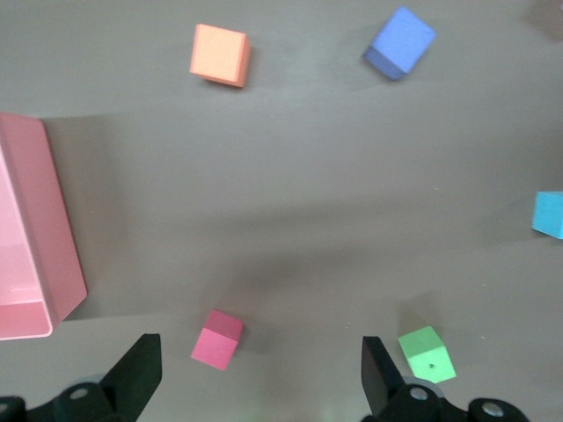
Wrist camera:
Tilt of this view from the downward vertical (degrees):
12°
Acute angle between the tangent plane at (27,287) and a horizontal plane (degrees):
1°
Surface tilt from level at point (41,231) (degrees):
84°
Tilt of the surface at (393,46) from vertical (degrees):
90°
